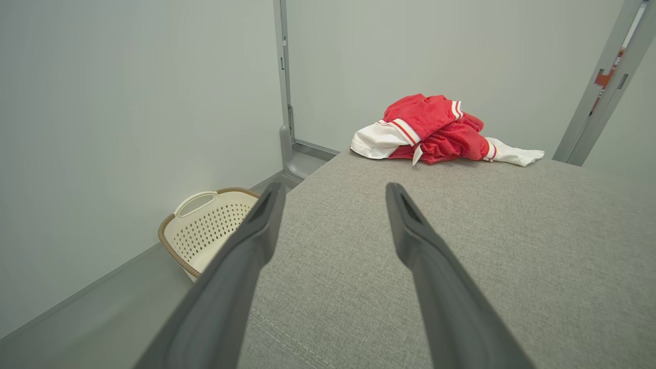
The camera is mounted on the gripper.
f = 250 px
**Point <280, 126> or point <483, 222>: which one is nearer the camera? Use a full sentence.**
Of point <483, 222> and point <280, 126>, the one nearer the lens is point <483, 222>.

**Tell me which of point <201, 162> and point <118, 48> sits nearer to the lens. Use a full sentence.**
In the comparison between point <201, 162> and point <118, 48>, the closer to the camera is point <118, 48>.

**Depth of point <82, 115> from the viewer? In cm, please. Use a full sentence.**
The distance from the camera to point <82, 115> comes out to 42.2 cm.

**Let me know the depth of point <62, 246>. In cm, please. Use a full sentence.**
The range from the camera to point <62, 246> is 44.9 cm.

